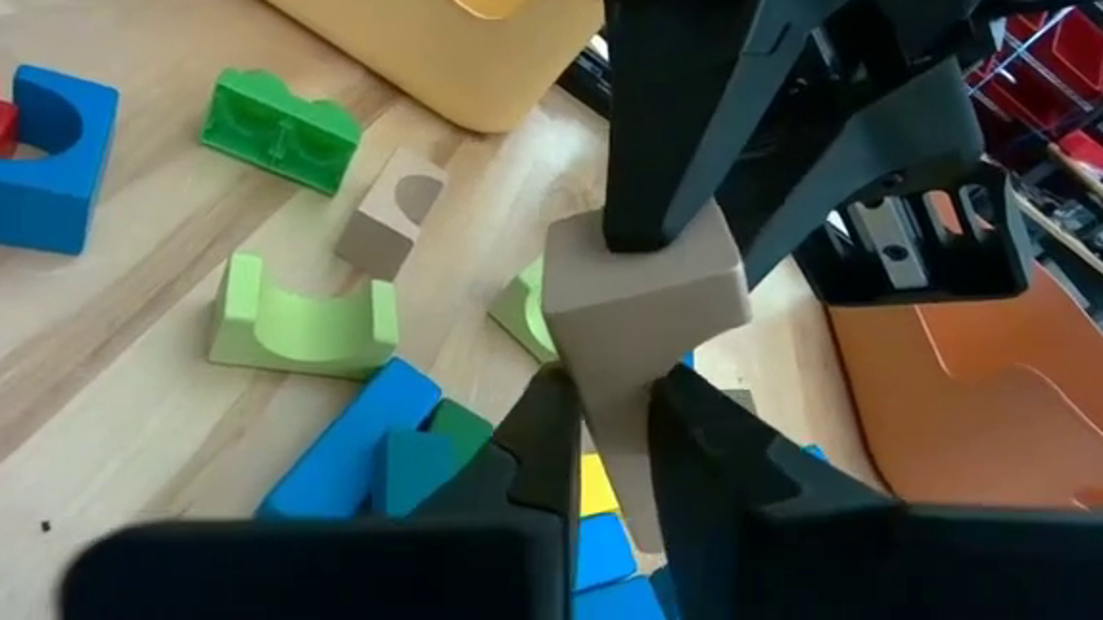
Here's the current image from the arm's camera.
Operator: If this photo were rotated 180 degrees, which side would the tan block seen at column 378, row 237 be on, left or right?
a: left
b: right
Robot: b
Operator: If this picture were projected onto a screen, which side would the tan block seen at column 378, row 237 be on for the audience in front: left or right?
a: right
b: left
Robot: b
